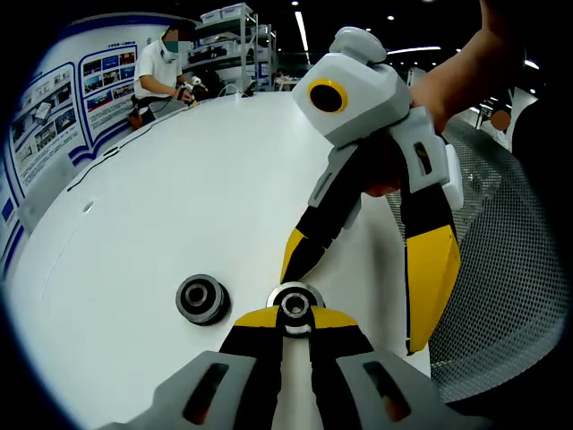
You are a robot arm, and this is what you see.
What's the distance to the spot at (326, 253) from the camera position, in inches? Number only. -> 7.1
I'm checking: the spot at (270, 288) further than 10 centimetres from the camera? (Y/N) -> Y.
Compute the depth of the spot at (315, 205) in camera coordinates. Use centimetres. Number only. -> 14.9
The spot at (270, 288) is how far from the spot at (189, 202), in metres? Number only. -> 0.173
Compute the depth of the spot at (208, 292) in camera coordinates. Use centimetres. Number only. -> 12.7
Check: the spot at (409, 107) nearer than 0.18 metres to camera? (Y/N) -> Y.
